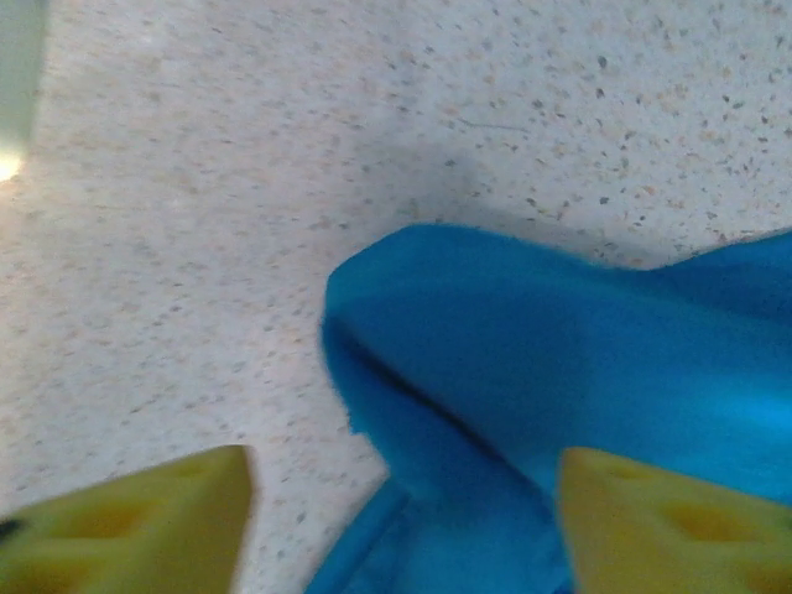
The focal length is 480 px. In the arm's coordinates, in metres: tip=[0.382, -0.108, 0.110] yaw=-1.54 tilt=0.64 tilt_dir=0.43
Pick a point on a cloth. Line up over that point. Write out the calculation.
Cloth: at (485, 353)
Where the gripper would land: (464, 421)
Error right in the image ≈ 0.008 m
Error up in the image ≈ 0.023 m
Image right, in the arm's axes = (cos(yaw), sin(yaw)) = (cos(-1.54), sin(-1.54)) = (0.031, -1.000)
Image up, in the arm's axes = (-sin(yaw), cos(yaw)) = (1.000, 0.031)
Move = error right × image right + error up × image up = 0.008 × (0.031, -1.000) + 0.023 × (1.000, 0.031) = (0.023, -0.007) m
New position = tip + move = (0.382, -0.108) + (0.023, -0.007) = (0.405, -0.115) m
Distance to move = √(0.023² + (-0.007)²) = 0.024 m
Already lined up (within 0.02 m)? 0.024 ≥ 0.02, so no
